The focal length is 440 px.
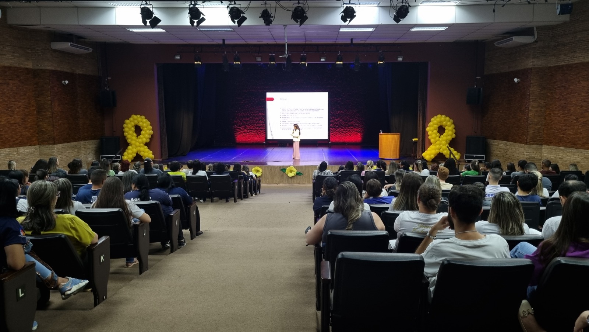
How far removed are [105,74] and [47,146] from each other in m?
3.50

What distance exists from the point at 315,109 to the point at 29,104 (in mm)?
9729

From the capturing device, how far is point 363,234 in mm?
2738

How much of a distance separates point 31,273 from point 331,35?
10.8 meters

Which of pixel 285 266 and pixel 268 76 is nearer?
pixel 285 266

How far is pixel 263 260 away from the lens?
4574mm

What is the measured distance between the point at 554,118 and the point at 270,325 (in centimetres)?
1106

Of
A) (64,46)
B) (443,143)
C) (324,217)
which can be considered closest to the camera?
(324,217)

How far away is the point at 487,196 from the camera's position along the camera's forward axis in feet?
17.4

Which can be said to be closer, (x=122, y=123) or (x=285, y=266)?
(x=285, y=266)

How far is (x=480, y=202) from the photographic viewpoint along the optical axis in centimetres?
235

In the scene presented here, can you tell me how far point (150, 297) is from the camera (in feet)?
11.3

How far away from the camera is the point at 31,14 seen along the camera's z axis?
1029 centimetres

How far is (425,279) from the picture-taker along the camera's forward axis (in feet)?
7.86

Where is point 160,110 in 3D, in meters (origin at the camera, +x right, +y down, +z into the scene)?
(-4.46, -1.86, 14.54)

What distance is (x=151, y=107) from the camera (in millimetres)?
14336

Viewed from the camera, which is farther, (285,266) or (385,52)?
(385,52)

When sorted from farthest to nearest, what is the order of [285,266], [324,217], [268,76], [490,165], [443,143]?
1. [268,76]
2. [443,143]
3. [490,165]
4. [285,266]
5. [324,217]

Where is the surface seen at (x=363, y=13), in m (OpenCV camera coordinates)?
(1.64, -3.64, 10.41)

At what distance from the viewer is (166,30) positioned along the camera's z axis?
1148 centimetres

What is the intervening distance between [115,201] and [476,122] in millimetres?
12874

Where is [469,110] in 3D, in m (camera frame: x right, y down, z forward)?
(5.69, -1.79, 14.20)

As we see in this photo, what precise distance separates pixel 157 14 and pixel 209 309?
899cm
